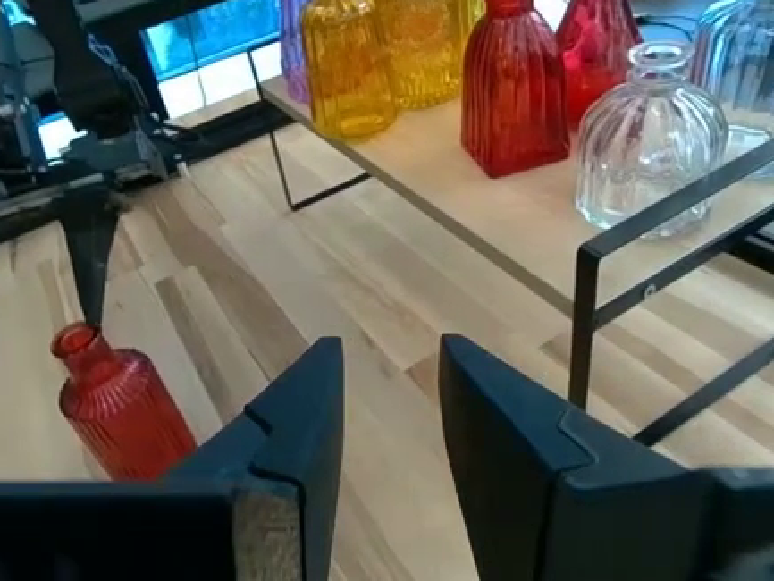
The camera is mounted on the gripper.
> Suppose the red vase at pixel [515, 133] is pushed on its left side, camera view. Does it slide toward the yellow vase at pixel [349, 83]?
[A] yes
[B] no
[B]
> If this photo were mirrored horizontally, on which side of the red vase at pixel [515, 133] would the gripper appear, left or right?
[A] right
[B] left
[A]
